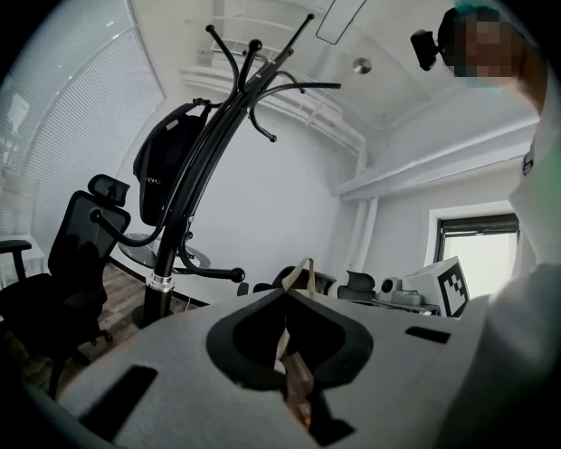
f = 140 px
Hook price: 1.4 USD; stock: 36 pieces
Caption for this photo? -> Wrist camera view of a white office
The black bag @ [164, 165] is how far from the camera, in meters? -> 0.25
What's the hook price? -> 1.4 USD
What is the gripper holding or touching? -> It seems to have a tan strap between its jaws.
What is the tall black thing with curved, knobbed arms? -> A coat rack
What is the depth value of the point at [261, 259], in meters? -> 1.61
